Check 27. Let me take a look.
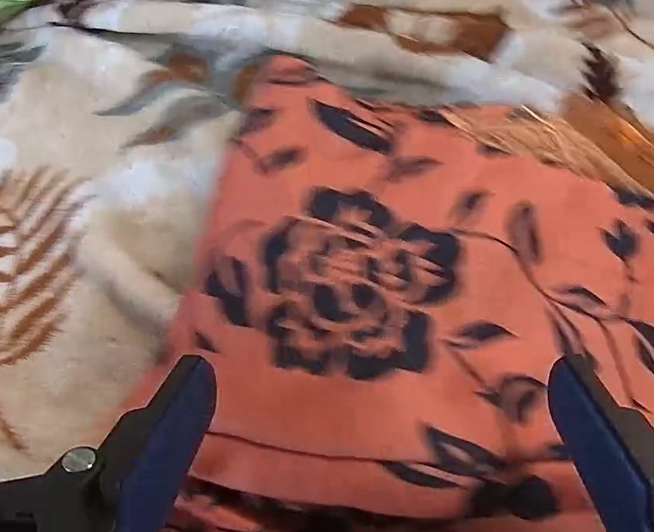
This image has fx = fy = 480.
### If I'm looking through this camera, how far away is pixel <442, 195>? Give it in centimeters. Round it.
~18 cm.

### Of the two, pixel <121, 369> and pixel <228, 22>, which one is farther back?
Pixel <228, 22>.

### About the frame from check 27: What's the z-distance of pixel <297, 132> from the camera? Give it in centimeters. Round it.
~19 cm.

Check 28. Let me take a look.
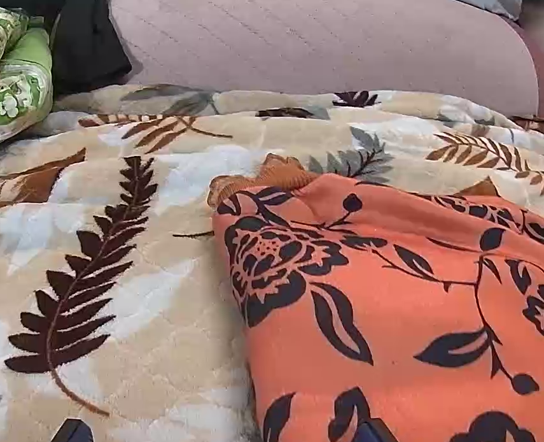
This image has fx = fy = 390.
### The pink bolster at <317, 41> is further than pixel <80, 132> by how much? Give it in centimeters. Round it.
~7 cm.

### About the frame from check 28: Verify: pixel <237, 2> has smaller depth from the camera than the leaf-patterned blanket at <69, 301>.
No.

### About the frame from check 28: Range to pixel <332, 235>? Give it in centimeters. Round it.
~20 cm.

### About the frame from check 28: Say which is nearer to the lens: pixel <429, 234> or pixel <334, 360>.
Pixel <334, 360>.

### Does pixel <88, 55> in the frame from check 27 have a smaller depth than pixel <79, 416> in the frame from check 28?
No.

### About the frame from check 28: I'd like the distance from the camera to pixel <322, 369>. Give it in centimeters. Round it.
~13 cm.

